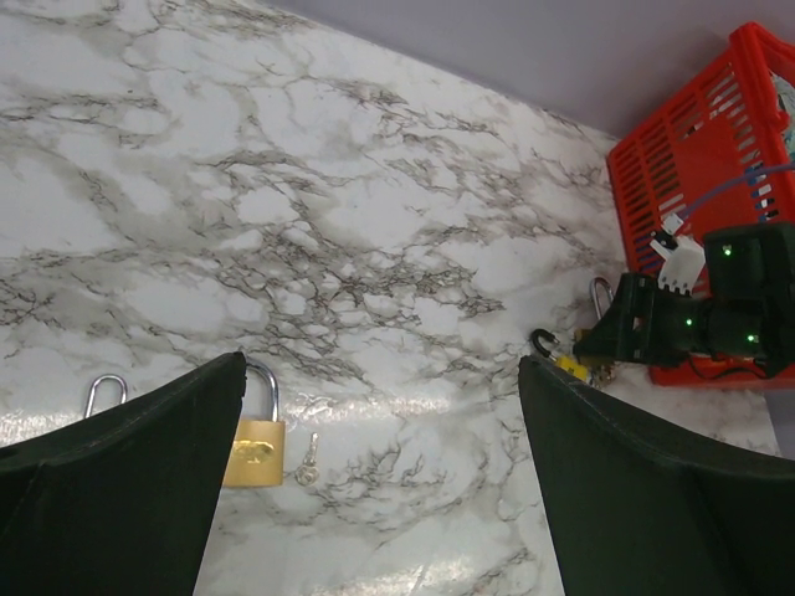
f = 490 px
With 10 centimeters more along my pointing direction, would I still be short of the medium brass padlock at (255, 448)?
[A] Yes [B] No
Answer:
[B]
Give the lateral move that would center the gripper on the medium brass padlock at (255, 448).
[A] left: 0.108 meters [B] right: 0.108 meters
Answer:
[A]
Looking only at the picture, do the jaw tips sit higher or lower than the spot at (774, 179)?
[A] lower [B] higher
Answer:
[A]
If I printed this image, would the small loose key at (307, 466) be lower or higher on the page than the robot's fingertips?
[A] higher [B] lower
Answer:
[B]
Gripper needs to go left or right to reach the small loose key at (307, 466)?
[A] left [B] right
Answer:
[A]
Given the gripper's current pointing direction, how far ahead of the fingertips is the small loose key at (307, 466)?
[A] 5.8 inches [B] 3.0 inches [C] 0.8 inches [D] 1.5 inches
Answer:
[B]
